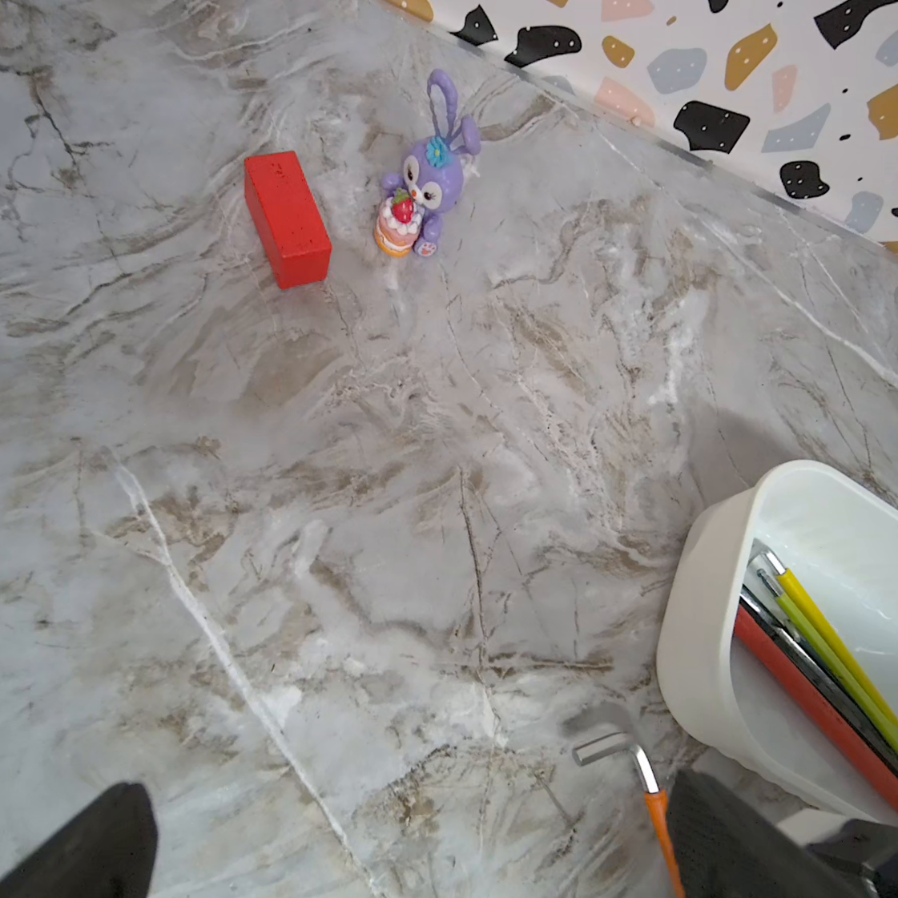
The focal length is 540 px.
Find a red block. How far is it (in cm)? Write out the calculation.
Pixel: (287, 218)
Endpoints: (256, 230), (317, 206)
Size in the image = √((317 − 256)² + (230 − 206)²) = 66 px
Physical size ≈ 3.5 cm
Distance = focal length × physical size / size in the image = 540 × 3.5 / 66 = 28.6 cm
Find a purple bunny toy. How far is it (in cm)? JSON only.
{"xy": [427, 175], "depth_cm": 29.2}
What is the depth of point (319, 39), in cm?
34.9
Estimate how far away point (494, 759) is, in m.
0.281
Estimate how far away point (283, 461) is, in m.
0.285
